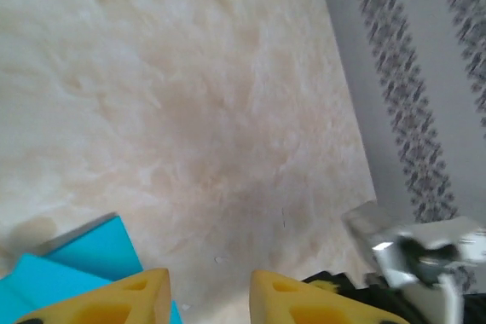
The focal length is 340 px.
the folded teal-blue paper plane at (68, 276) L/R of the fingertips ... Left
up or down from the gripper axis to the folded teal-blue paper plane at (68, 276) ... Down
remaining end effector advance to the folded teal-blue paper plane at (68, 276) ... 7 centimeters
